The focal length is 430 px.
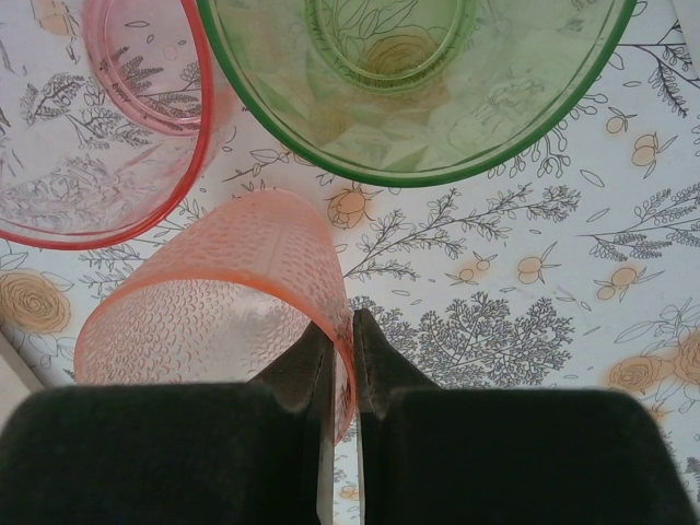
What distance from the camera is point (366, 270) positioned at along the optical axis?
210mm

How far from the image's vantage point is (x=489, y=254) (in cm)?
20.5

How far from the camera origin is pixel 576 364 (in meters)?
0.236

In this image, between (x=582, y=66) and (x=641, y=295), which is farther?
(x=641, y=295)

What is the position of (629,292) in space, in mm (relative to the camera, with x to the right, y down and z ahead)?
(139, 16, 214)

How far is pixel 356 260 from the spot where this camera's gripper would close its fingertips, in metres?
0.062

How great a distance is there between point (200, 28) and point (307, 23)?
8.6cm

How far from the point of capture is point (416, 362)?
0.237 meters

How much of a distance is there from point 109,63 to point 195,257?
0.371 ft

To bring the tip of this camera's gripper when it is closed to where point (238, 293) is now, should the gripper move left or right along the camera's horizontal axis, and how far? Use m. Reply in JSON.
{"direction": "left", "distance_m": 0.046}

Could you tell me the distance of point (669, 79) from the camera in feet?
0.550

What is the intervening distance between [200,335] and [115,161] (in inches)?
3.53

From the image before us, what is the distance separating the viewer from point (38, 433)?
33 millimetres

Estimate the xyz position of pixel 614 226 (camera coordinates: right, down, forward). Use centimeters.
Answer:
(12.1, -1.6, 19.8)

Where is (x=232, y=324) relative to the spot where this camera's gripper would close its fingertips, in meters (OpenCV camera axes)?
(-0.047, 0.006, 0.024)

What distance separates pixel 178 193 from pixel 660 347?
9.89 inches

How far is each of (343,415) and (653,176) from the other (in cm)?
16.8

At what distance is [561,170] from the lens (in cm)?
18.6

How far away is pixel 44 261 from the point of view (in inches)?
8.31

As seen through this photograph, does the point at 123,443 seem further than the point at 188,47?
No

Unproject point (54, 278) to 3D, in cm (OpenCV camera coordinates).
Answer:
(-15.1, 0.9, 21.6)

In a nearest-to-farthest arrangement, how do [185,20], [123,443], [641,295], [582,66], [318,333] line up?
[123,443], [582,66], [318,333], [185,20], [641,295]

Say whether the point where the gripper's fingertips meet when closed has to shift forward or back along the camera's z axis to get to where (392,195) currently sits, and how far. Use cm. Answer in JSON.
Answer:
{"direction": "forward", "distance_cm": 4.3}

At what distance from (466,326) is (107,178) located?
0.186 metres

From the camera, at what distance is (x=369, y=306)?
0.220 metres

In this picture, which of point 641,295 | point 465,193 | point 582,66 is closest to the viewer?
point 582,66

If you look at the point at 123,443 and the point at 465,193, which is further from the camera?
the point at 465,193
